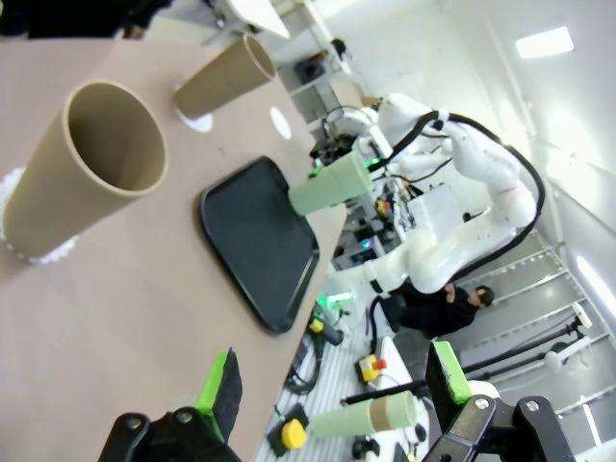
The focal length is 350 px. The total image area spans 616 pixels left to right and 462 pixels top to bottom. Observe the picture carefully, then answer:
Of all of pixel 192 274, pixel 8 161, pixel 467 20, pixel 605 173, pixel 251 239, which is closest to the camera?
pixel 8 161

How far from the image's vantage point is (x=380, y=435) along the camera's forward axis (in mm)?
978

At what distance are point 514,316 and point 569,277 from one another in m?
0.882

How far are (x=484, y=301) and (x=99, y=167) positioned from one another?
3524mm

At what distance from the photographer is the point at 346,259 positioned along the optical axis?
3.500 meters

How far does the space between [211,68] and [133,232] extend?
282 mm

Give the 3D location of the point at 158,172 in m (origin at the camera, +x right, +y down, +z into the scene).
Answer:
(-0.101, -0.044, 0.223)

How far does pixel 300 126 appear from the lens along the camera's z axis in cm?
108.4

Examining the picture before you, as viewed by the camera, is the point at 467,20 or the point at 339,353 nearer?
the point at 339,353

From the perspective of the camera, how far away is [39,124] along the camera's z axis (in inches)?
11.23

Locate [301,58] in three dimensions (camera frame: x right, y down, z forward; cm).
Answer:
(-6.6, -246.9, 445.0)

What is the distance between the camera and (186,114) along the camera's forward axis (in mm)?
539

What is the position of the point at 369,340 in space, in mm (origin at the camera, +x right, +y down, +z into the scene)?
(251, 414, 1357)

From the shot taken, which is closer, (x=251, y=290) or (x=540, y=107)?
(x=251, y=290)

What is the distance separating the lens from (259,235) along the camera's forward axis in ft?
2.038

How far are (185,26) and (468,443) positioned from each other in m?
3.197

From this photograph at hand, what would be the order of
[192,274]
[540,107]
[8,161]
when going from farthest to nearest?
[540,107], [192,274], [8,161]

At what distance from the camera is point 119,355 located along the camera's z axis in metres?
0.298

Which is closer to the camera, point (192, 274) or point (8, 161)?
point (8, 161)

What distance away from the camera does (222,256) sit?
493 mm

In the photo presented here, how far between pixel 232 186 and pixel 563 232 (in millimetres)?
4698

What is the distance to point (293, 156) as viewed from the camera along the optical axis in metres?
0.916

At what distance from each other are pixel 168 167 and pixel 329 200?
36.4 centimetres
